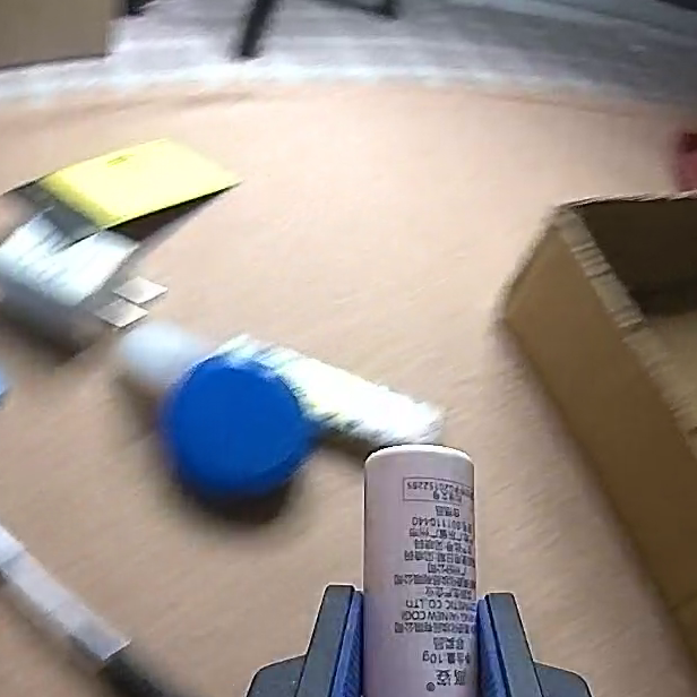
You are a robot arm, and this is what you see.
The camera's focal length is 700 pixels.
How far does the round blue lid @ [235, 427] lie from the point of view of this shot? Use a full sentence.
The round blue lid @ [235, 427] is at a depth of 22.3 centimetres.
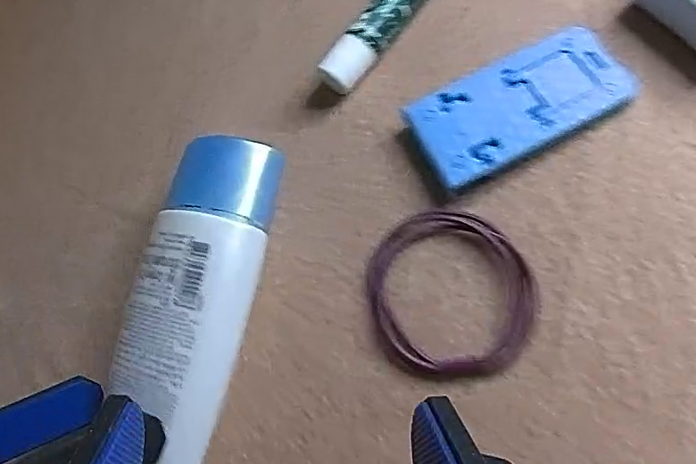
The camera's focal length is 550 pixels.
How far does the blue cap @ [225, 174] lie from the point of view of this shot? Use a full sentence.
The blue cap @ [225, 174] is at a depth of 18.3 centimetres.
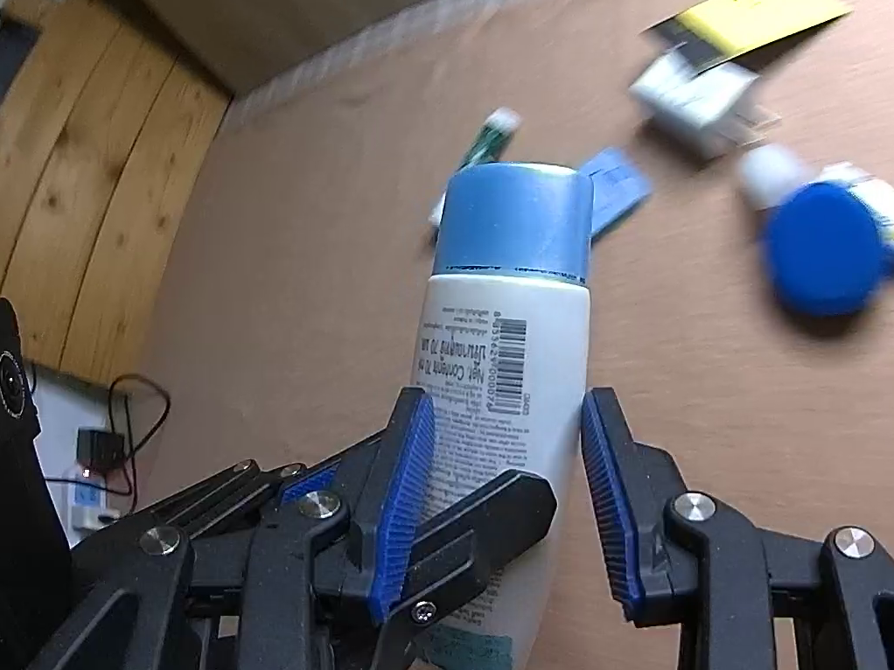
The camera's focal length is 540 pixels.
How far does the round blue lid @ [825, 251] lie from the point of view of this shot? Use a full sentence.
The round blue lid @ [825, 251] is at a depth of 17.1 centimetres.
